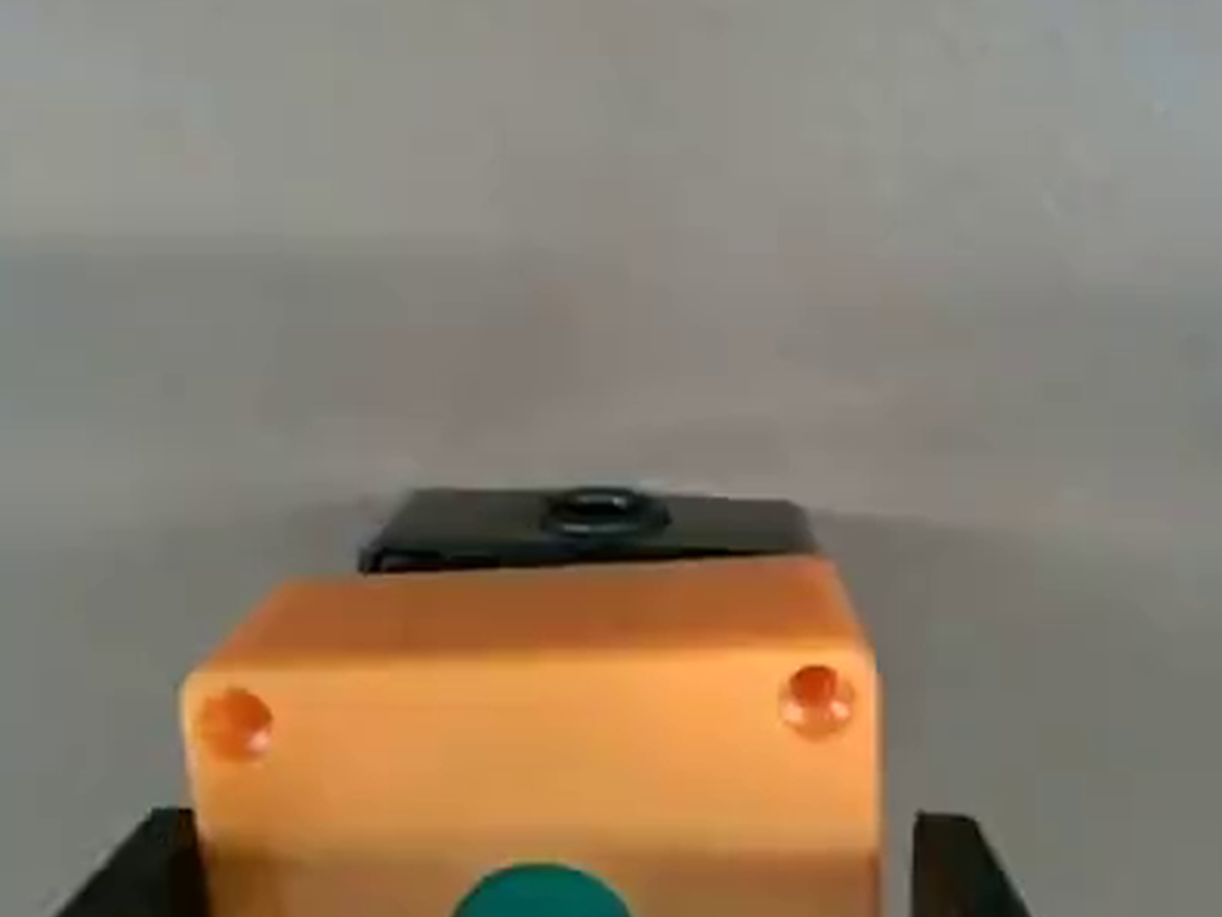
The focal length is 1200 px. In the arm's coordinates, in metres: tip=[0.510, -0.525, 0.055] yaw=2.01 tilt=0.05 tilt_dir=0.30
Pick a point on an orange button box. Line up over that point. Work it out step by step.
Orange button box: at (541, 875)
Where the gripper would land: (571, 831)
Gap right in the picture ≈ -0.001 m
Gap up in the picture ≈ 0.008 m, ignoring height (the point only appears below the landing spot because of the viewpoint)
Picture right, in the arm's axes = (cos(yaw), sin(yaw)) = (cos(2.01), sin(2.01)) = (-0.425, 0.905)
Picture up, in the arm's axes = (-sin(yaw), cos(yaw)) = (-0.905, -0.425)
Move = gap right × picture right + gap up × picture up = -0.001 × (-0.425, 0.905) + 0.008 × (-0.905, -0.425) = (-0.007, -0.004) m
Target = tip + move = (0.510, -0.525) + (-0.007, -0.004) = (0.503, -0.529) m
Length of the move = √((-0.007)² + (-0.004)²) = 0.008 m
Lined up before the move (within 0.02 m)? 0.008 < 0.02, so yes
